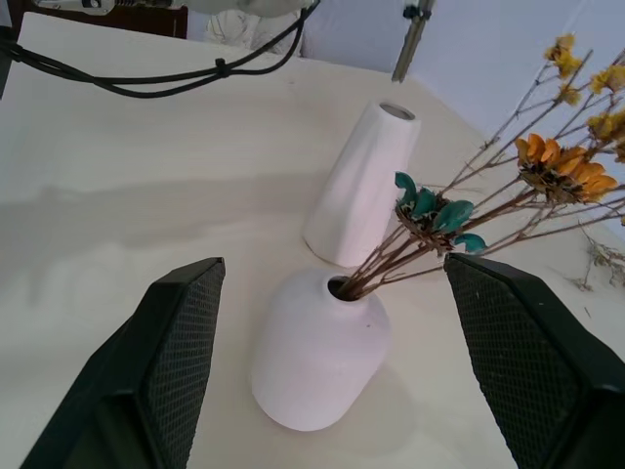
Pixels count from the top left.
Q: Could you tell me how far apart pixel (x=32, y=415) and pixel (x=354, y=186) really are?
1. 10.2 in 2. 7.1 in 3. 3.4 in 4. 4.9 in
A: 1
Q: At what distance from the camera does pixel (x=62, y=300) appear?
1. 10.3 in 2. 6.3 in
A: 1
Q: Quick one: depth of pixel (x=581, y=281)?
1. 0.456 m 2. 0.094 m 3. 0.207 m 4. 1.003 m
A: 1
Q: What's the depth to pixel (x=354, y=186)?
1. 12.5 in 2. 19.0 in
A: 1
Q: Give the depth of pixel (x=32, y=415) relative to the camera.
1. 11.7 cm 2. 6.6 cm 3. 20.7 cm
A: 3
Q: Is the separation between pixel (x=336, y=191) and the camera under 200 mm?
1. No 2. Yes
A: 1
